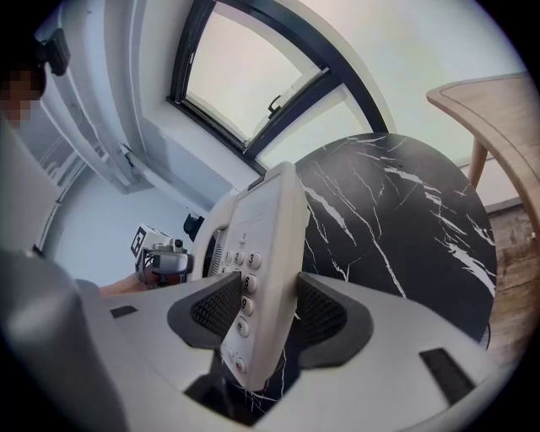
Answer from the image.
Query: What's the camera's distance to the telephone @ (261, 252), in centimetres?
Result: approximately 9.7 centimetres
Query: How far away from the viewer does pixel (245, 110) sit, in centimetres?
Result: approximately 74.7 centimetres
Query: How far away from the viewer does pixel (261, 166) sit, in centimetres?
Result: approximately 109.8 centimetres
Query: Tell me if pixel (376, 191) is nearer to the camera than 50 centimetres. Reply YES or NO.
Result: YES
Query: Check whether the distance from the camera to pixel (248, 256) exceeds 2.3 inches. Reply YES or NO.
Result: YES
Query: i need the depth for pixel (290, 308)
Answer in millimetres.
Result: approximately 89 millimetres
